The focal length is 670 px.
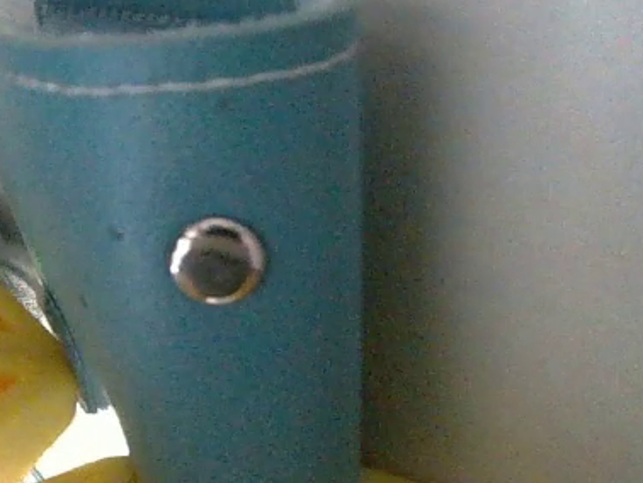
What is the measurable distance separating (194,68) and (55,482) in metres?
0.06

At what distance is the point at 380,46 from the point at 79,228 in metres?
0.03

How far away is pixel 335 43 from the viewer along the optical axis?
4.8 cm

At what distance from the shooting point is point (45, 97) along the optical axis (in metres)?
0.05

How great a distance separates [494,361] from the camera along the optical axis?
6.8 centimetres

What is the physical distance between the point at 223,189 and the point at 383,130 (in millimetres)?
23

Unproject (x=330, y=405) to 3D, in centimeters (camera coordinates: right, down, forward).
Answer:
(0.1, 1.5, 6.1)

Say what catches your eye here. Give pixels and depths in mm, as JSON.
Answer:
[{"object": "wallet", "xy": [233, 407], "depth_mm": 57}]

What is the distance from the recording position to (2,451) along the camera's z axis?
0.283 feet

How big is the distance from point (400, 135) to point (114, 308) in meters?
0.03

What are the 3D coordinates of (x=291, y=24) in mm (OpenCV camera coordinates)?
(-2, -15, 45)

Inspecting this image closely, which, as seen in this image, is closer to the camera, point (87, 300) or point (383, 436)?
point (87, 300)

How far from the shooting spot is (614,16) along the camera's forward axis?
0.161ft

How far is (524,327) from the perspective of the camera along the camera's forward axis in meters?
0.06

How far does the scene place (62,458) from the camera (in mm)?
183

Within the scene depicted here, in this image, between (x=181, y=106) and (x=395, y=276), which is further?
(x=395, y=276)

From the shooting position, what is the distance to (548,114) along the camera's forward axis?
5.5 centimetres

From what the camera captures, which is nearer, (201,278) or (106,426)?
(201,278)
